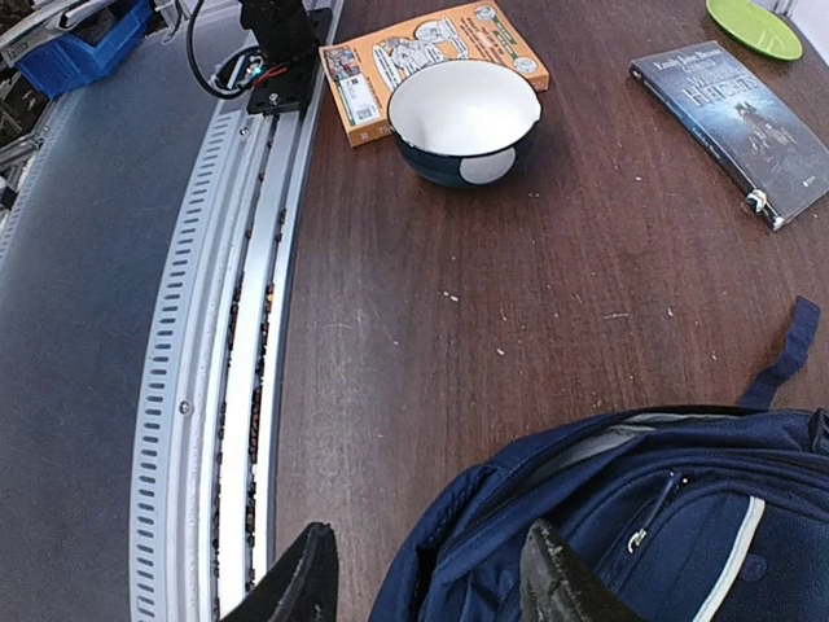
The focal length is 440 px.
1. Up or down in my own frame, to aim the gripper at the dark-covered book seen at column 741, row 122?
In the gripper's frame, the vertical direction toward the dark-covered book seen at column 741, row 122 is up.
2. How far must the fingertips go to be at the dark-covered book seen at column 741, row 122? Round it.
The fingertips are 45 centimetres from the dark-covered book seen at column 741, row 122.
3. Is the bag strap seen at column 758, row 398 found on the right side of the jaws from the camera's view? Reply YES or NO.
YES
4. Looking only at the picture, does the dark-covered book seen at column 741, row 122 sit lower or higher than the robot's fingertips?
In the picture, the dark-covered book seen at column 741, row 122 appears higher than the robot's fingertips.
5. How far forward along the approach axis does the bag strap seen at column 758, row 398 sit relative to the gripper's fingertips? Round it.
Approx. 14 centimetres.
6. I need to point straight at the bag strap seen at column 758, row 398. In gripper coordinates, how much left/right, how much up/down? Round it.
In the gripper's frame, pointing the fingers straight at the bag strap seen at column 758, row 398 calls for a shift of 25 centimetres right and 8 centimetres down.
